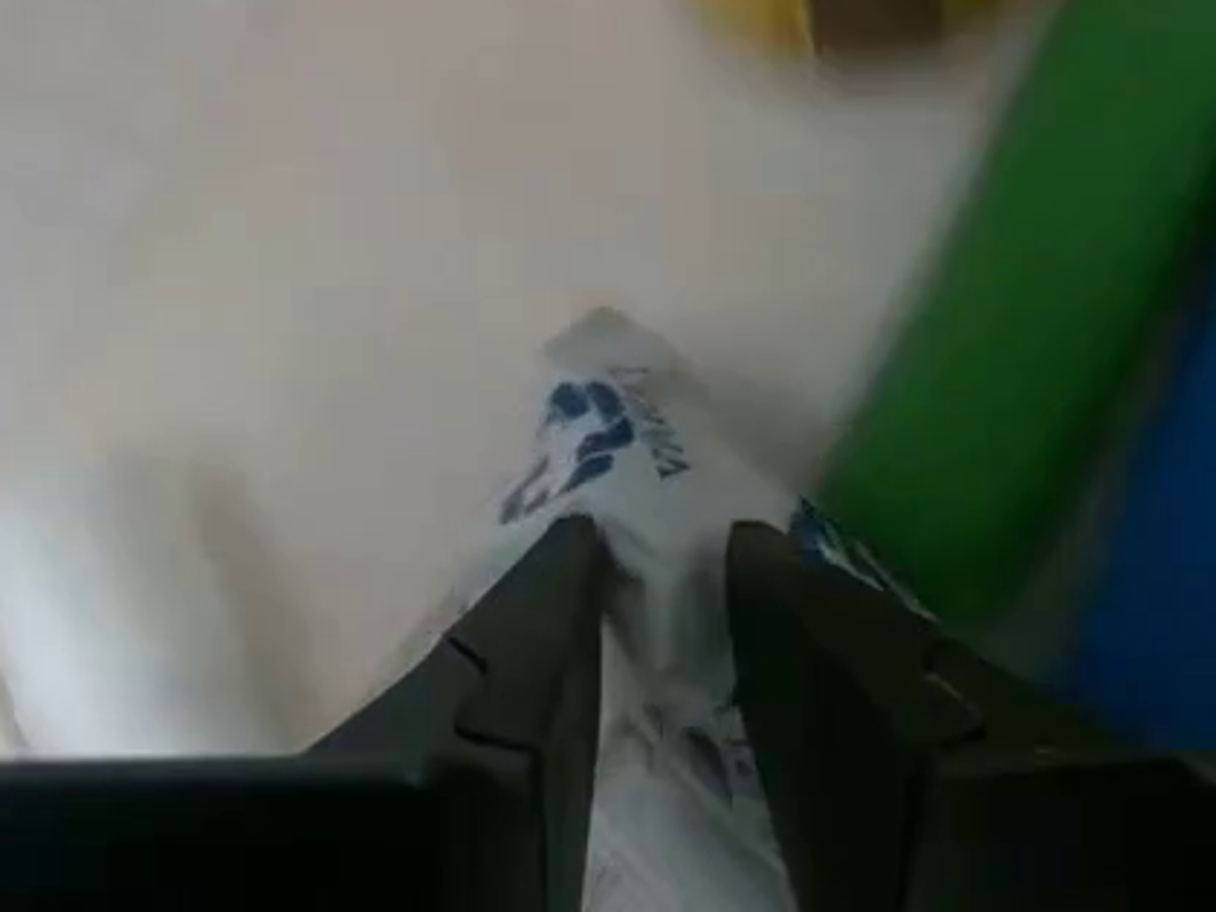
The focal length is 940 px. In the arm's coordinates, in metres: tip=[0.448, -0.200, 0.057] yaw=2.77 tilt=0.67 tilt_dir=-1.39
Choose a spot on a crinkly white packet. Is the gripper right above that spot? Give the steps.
Crinkly white packet: at (623, 476)
Where the gripper would land: (681, 554)
Offset right in the image ≈ -0.004 m
Offset up in the image ≈ 0.008 m
Image right, in the arm's axes = (cos(yaw), sin(yaw)) = (cos(2.77), sin(2.77)) = (-0.932, 0.363)
Image up, in the arm's axes = (-sin(yaw), cos(yaw)) = (-0.363, -0.932)
Move = offset right · image right + offset up · image up = -0.004 · (-0.932, 0.363) + 0.008 · (-0.363, -0.932) = (0.001, -0.009) m
Target = tip + move = (0.448, -0.200) + (0.001, -0.009) = (0.449, -0.209) m
Length of the move = √(0.001² + (-0.009)²) = 0.009 m
Lined up (within 0.02 m)? 0.009 < 0.02, so yes
